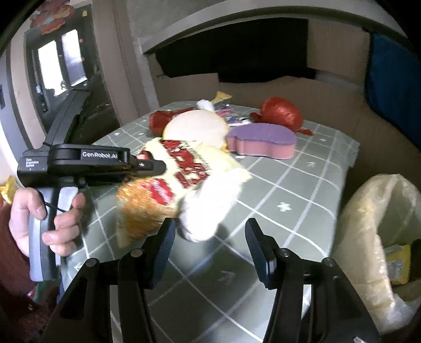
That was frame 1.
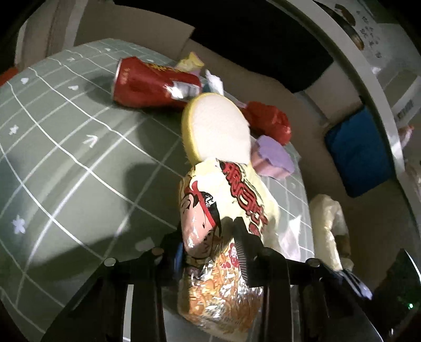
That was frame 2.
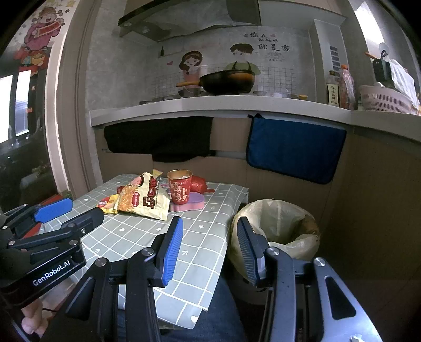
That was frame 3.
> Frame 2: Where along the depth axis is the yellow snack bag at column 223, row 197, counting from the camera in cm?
The yellow snack bag at column 223, row 197 lies at roughly 11.2 centimetres from the camera.
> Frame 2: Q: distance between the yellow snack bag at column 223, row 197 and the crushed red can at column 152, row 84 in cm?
Measured point to point, the yellow snack bag at column 223, row 197 and the crushed red can at column 152, row 84 are 13.3 centimetres apart.
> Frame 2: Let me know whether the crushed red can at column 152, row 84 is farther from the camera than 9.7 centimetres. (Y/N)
Y
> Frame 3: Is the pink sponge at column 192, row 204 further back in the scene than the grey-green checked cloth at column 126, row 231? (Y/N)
Y
